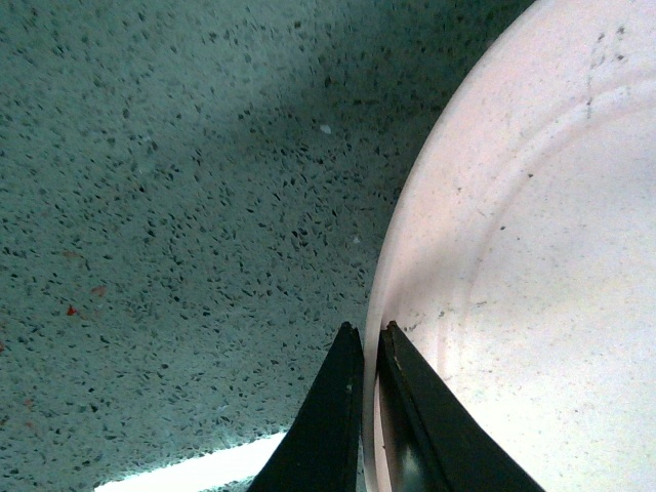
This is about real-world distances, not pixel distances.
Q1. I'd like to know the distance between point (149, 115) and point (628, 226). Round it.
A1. 16cm

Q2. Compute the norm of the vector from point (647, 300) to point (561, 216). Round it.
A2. 4cm

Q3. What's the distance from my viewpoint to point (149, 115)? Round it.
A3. 14cm

